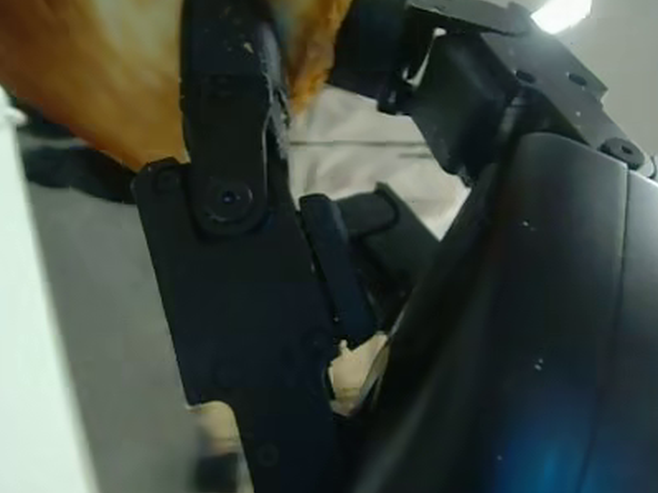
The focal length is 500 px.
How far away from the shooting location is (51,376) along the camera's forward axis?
20.97 inches

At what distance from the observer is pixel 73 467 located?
55.5 cm

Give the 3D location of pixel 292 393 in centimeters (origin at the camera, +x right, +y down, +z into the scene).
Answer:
(-0.5, 2.1, 7.0)

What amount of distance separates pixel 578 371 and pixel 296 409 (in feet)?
0.123

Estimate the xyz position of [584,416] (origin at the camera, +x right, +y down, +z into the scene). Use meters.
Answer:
(0.028, 0.019, 0.052)

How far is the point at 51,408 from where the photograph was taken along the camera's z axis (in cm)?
52.5

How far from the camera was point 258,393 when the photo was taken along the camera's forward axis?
0.231 feet

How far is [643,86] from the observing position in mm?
2491

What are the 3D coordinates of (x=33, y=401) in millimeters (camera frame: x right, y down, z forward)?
(-284, 150, 499)

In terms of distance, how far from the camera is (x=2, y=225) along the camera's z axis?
0.472m

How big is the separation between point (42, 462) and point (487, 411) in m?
0.575

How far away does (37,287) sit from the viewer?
1.693ft

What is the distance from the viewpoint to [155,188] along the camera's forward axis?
0.251 feet

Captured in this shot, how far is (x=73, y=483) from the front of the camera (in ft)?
1.812

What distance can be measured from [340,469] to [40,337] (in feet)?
1.768
